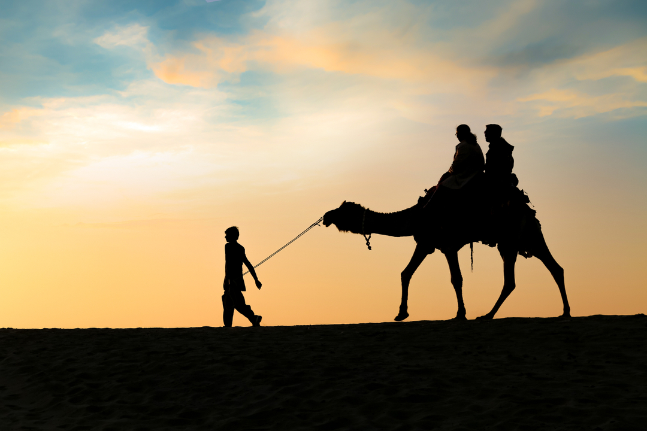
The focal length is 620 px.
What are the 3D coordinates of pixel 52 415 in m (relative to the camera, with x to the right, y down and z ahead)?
(-3.83, 2.82, 8.72)

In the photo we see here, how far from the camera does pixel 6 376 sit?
10.5 metres

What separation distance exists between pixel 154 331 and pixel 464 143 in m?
7.57

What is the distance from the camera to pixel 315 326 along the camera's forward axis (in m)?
12.7

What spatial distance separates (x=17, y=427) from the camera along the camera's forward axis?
27.2 ft

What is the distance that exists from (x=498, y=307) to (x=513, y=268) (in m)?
0.82

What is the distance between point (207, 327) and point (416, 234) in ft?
16.5

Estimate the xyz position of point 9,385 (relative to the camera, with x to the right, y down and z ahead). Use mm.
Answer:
(-5123, 2769, 10055)

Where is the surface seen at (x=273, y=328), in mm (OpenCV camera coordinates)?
(-1018, 2310, 12547)

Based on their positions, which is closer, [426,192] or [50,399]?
[50,399]

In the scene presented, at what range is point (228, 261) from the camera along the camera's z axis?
48.9 feet

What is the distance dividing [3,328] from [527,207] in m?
12.4

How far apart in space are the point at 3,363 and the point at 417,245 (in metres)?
8.08

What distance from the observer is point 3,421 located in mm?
8555

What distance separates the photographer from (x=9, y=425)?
837 centimetres

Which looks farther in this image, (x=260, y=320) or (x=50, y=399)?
(x=260, y=320)

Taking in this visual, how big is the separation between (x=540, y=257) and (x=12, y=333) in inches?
453

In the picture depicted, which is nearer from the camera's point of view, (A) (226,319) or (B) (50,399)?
(B) (50,399)

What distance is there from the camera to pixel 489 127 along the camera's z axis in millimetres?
12406

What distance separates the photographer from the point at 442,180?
12.7 metres

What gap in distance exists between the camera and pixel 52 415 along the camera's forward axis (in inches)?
343
